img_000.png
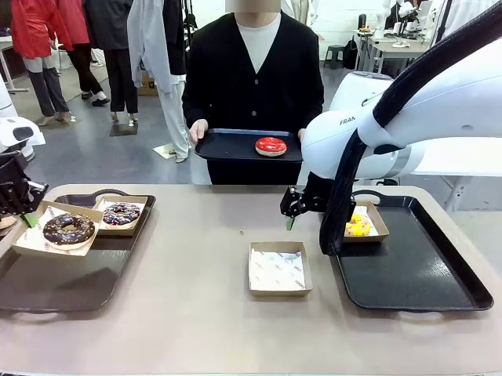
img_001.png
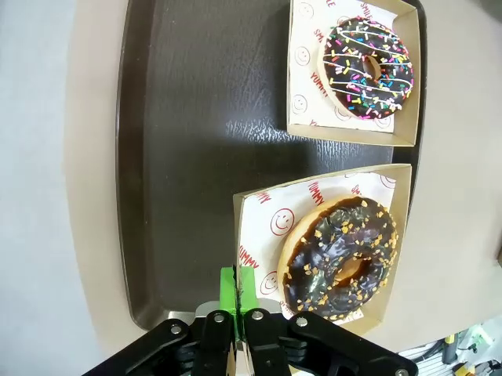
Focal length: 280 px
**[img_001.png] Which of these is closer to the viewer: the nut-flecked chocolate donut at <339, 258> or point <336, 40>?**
nut-flecked chocolate donut at <339, 258>

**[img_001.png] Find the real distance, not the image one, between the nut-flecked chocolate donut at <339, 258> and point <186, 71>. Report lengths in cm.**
19.9

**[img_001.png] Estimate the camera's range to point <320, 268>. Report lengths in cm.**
15.3

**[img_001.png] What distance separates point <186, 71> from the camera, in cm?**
23.6

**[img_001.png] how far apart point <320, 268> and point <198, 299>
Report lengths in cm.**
18.8

